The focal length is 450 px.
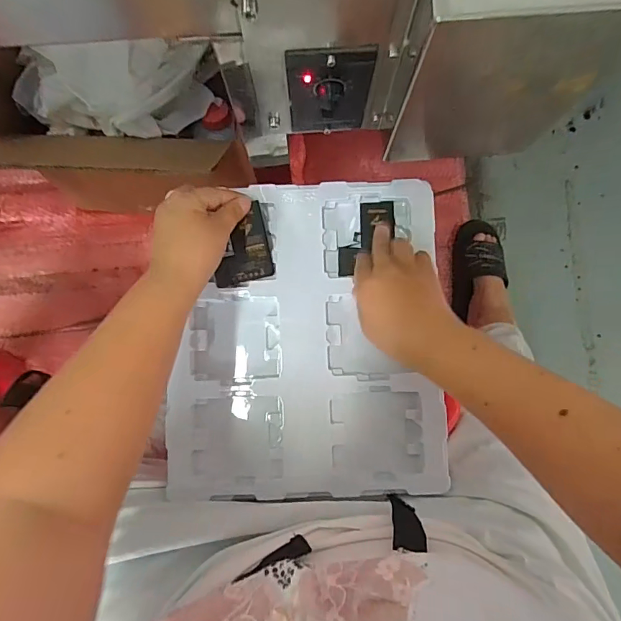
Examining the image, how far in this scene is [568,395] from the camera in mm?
285

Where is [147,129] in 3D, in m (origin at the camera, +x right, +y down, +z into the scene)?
(-0.242, -0.268, 0.662)

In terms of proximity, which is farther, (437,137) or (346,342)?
(437,137)

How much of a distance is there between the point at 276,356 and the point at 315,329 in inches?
1.91

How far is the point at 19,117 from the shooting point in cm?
70.2

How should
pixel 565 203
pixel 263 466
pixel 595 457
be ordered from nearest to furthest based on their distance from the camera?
1. pixel 595 457
2. pixel 263 466
3. pixel 565 203

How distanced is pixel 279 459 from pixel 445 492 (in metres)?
0.17

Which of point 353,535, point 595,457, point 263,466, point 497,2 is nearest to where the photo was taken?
point 497,2

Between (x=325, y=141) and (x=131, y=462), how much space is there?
2.579ft

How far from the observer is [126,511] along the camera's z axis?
1.341 feet

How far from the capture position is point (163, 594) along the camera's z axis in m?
0.36

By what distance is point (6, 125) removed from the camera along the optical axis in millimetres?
683

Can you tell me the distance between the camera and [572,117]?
39.02 inches

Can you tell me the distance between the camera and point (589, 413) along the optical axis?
275 millimetres

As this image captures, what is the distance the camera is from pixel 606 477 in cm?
26.0

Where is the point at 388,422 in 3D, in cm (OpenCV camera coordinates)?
(7.9, 11.4, 45.3)

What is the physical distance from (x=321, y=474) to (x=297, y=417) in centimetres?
6.1

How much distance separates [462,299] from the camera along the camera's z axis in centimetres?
93.4

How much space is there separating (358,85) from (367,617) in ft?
1.07

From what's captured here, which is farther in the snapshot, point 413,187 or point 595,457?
point 413,187

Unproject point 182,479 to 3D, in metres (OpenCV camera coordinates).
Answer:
(-0.126, 0.168, 0.441)

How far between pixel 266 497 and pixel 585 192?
0.97 meters

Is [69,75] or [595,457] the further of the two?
[69,75]
